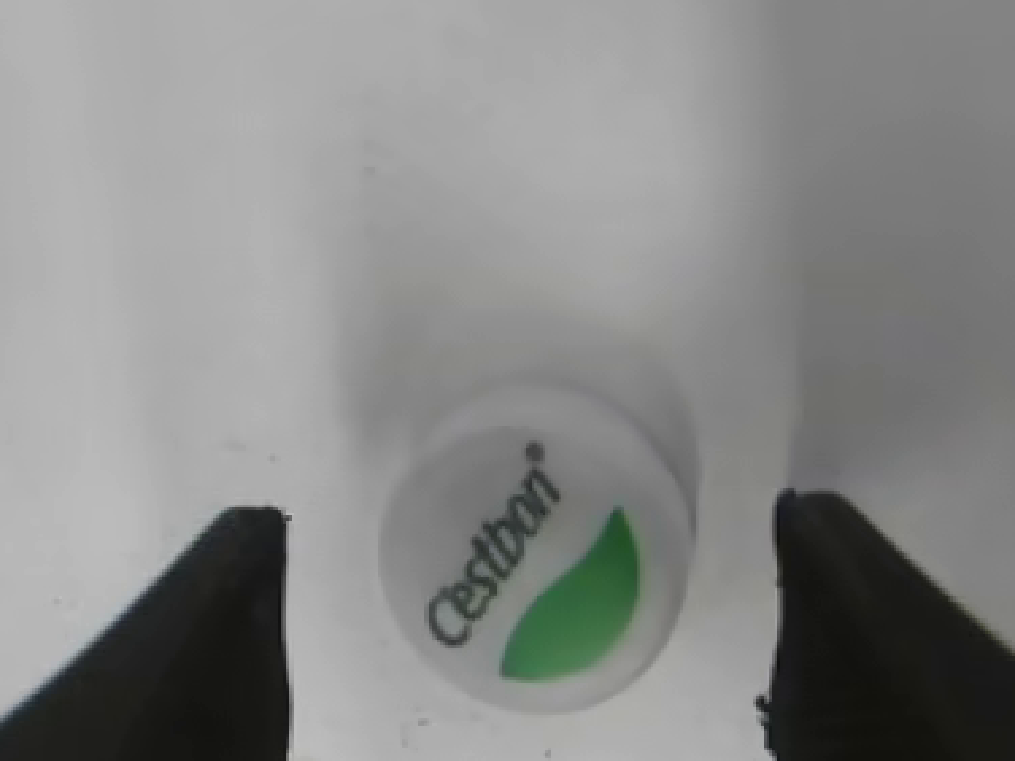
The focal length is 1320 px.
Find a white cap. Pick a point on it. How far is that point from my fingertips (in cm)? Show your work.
Where the fingertips would meet: at (531, 607), depth ~ 12.1 cm
White cap: at (538, 557), depth ~ 12.8 cm
Forward = object depth - fingertip depth = 12.8 - 12.1 = 0.7 cm
Right of the fingertips ~ 0.1 cm
Down from the fingertips ~ -0.3 cm
Straight-line distance = sqrt(forward**2 + right**2 + down**2) = sqrt(0.7**2 + 0.1**2 + (-0.3)**2) = 0.8 cm
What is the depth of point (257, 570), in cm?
10.6
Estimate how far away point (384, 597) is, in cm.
13.5
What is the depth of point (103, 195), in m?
0.145
